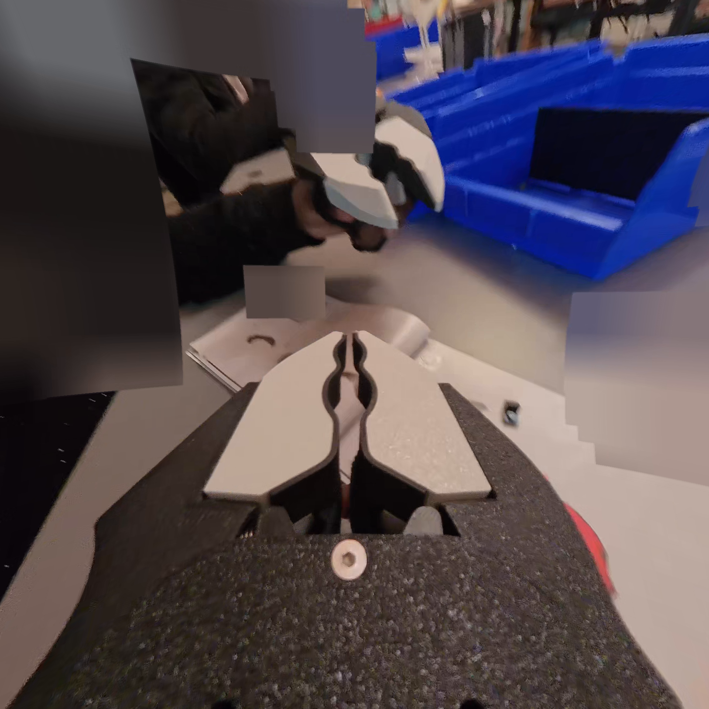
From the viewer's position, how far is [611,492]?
151 mm

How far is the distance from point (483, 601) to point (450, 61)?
80.7 centimetres

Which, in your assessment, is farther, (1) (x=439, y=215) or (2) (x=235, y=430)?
(1) (x=439, y=215)

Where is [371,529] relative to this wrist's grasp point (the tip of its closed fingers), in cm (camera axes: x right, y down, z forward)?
(1.1, 10.4, 1.6)

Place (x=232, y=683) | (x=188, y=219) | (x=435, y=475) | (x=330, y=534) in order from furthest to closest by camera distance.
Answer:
1. (x=188, y=219)
2. (x=330, y=534)
3. (x=435, y=475)
4. (x=232, y=683)

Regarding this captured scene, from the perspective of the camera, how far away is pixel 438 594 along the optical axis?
4.6 centimetres

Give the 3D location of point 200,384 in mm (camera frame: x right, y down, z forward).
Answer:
(-135, 26, 261)

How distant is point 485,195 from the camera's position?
0.270 meters

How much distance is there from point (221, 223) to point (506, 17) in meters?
5.553

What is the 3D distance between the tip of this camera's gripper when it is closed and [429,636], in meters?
0.114

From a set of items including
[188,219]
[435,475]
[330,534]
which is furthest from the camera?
[188,219]

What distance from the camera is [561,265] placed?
25.3 cm

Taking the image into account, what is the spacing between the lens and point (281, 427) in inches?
3.13

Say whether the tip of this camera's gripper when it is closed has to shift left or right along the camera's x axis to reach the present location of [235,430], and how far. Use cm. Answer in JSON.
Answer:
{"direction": "left", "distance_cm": 3.0}

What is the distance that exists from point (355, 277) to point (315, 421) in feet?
0.858

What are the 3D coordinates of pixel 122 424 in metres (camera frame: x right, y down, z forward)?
(-0.193, 0.058, 0.247)

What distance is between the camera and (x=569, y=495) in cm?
15.4

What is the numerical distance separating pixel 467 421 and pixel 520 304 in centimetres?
20.7

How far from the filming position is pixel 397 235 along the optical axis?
0.364 meters

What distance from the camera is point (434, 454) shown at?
73 mm

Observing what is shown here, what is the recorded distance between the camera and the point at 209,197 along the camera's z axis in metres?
0.782

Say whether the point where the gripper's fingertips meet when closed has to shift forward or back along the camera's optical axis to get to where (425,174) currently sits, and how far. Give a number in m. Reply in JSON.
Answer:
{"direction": "forward", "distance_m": 0.022}

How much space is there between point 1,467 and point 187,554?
0.275 m

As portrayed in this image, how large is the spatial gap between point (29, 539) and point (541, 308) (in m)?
0.401

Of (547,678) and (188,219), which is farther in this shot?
(188,219)

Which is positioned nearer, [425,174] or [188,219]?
[425,174]

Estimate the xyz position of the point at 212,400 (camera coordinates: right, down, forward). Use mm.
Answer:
(-117, 38, 245)
